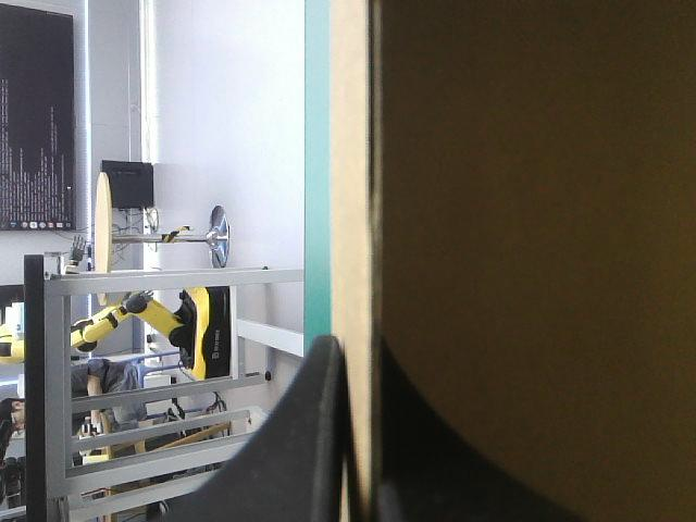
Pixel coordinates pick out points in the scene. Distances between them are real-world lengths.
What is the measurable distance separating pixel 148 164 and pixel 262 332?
2920 mm

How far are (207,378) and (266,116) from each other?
1.59 metres

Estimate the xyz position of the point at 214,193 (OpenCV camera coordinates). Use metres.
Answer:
(-0.866, -0.277, 3.616)

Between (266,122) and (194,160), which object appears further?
(194,160)

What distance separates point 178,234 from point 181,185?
0.50 meters

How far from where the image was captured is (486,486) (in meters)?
0.06

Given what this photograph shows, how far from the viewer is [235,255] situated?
3290 mm

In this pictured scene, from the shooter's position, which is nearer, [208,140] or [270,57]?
[270,57]

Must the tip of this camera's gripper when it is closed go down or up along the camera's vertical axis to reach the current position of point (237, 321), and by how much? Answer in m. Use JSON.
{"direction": "down", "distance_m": 0.477}

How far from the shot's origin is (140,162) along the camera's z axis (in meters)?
5.05

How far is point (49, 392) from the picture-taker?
150.1 cm

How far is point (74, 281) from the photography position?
5.184 feet

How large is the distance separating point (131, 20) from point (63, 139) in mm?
1297

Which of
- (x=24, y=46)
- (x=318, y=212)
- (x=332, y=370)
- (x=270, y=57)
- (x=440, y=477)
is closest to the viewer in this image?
(x=440, y=477)

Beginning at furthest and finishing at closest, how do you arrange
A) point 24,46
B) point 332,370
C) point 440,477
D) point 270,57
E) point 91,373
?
point 24,46, point 91,373, point 270,57, point 332,370, point 440,477

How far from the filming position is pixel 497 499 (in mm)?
61

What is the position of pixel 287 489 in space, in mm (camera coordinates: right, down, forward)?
(-7, 30, 64)

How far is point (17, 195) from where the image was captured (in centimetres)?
477.1

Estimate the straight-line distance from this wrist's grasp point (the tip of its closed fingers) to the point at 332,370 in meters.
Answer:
0.02

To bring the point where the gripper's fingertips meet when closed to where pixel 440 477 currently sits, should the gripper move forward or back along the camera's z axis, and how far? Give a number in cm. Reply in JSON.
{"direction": "back", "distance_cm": 5.4}

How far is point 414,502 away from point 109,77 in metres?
5.58

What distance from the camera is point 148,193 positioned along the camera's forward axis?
5.06m

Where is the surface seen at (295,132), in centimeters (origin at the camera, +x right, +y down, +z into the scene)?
(-23.5, -49.5, 260.6)

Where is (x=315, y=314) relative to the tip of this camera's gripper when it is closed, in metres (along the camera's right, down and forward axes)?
(-0.030, 0.053, 0.439)

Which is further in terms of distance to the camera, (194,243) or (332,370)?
(194,243)

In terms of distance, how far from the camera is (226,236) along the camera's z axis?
341.4cm

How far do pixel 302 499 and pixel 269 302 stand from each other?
2.78 meters
